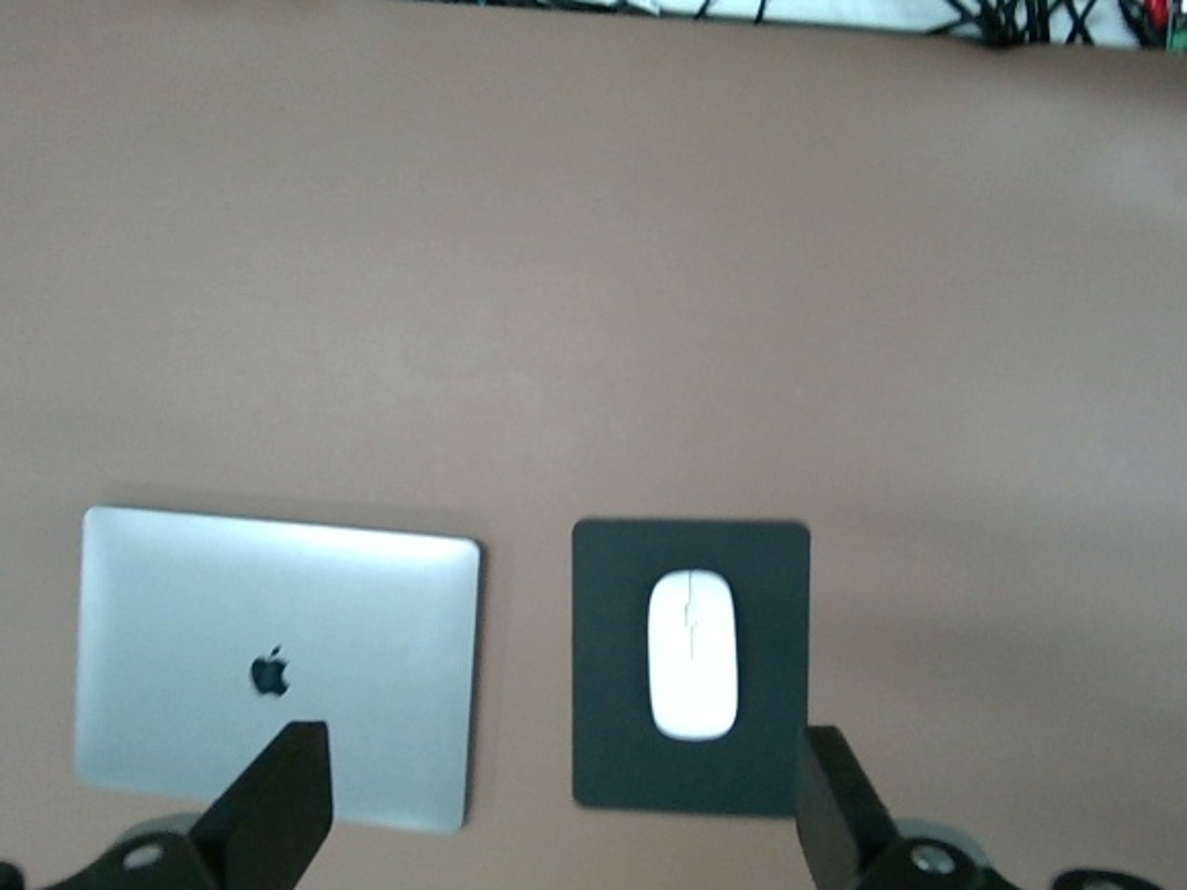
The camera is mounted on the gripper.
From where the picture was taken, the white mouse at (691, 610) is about 53.2 centimeters away.
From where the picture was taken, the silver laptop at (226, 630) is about 58.1 centimeters away.
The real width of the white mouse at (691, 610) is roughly 5.7 centimeters.
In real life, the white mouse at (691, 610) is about 11.5 centimeters long.
